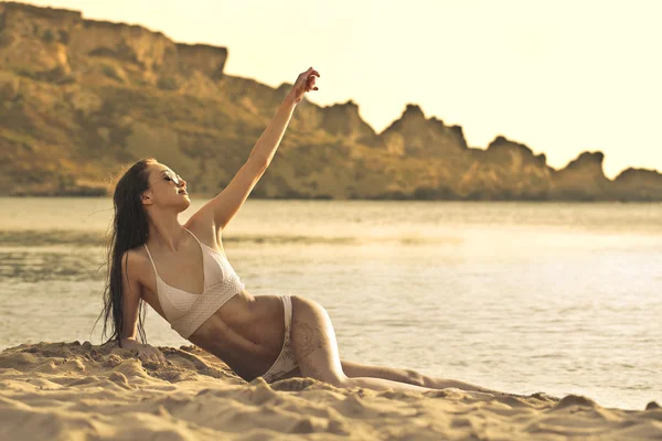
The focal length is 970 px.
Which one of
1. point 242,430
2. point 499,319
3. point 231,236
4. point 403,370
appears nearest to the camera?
point 242,430

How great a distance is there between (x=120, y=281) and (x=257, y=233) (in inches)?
1612

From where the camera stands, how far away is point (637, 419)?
449cm

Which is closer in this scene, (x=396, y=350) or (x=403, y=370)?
(x=403, y=370)

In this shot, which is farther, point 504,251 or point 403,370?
point 504,251

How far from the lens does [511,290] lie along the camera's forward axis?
61.1 ft

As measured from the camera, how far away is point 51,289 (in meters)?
17.0

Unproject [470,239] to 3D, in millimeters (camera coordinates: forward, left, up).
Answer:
(43500, -6236, -863)

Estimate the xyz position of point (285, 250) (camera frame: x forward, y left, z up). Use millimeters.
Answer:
(31094, 1462, -969)

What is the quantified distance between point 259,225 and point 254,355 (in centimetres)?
5349

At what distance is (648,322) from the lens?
1364 centimetres

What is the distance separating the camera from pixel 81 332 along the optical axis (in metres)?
12.1

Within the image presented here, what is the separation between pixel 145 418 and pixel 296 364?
5.20 ft

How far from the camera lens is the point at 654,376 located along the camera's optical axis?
31.3 ft

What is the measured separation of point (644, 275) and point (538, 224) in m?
56.2

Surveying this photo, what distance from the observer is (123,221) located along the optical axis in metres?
6.09

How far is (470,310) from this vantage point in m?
15.1

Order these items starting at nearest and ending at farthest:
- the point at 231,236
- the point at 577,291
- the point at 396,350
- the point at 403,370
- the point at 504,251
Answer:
the point at 403,370
the point at 396,350
the point at 577,291
the point at 504,251
the point at 231,236

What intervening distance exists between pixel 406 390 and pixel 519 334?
7148 mm

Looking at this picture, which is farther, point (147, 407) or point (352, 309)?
point (352, 309)

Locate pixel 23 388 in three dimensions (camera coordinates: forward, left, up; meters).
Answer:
(5.49, 1.73, -0.95)

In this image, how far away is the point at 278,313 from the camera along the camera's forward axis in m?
5.83

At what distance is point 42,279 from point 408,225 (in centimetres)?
4831
